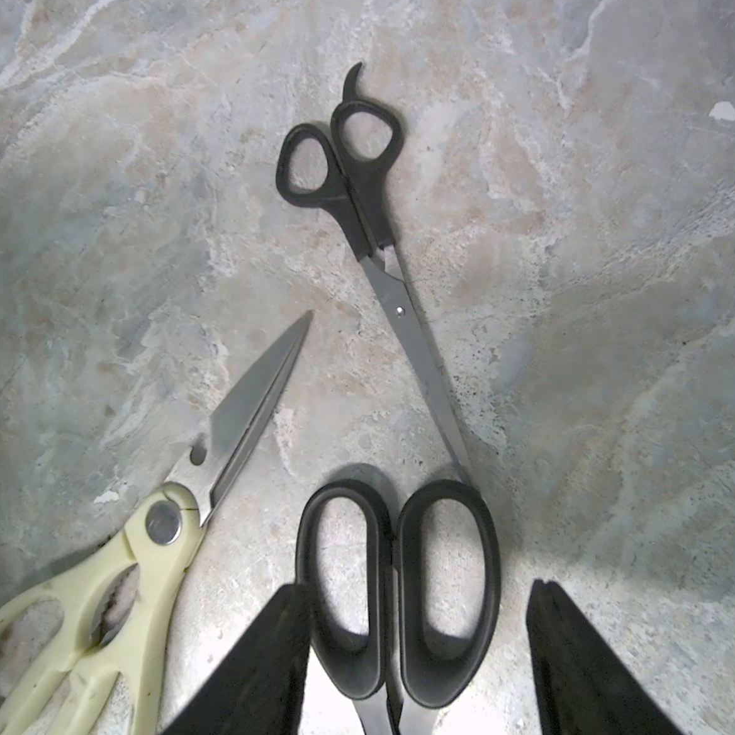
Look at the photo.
[request] How big is the gap between the gripper tips and the large black scissors at [348, 194]?
A. 13.4 cm B. 6.9 cm
[reply] A. 13.4 cm
[request] Looking at the image, is the black-handled scissors at [352, 656] situated on the gripper's left or right?
A. right B. left
[reply] B. left
[request] Approach-axis distance from fingertips to the black-handled scissors at [352, 656], please.
A. 5.4 cm B. 2.6 cm
[reply] B. 2.6 cm
